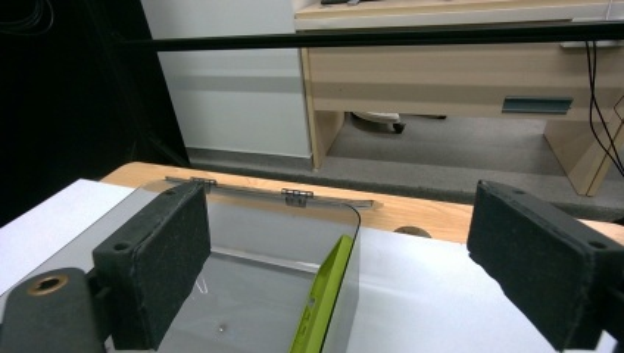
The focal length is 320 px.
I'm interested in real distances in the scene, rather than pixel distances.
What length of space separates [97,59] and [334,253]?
56.90 inches

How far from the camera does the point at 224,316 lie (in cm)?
30.3

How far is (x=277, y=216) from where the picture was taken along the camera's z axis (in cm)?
31.5

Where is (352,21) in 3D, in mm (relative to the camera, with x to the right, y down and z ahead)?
(149, -563, 1158)

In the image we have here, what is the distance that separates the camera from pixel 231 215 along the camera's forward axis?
343 mm

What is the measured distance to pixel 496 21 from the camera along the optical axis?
3.348ft

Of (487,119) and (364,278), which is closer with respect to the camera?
(364,278)

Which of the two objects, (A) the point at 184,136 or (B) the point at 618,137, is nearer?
(B) the point at 618,137

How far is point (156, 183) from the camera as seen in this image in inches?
13.22

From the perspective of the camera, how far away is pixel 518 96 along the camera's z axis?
1173mm

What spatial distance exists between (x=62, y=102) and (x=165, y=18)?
0.540m

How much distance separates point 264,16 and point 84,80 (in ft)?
2.678

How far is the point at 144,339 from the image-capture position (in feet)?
0.216

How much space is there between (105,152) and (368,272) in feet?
5.142

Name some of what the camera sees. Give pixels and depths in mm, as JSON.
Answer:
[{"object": "green case", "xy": [324, 302], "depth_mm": 230}, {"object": "box", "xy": [243, 294], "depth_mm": 322}]

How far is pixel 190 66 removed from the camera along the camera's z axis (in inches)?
58.95

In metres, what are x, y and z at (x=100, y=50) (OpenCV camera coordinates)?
(-0.839, -0.500, 1.265)

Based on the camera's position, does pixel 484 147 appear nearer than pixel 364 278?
No
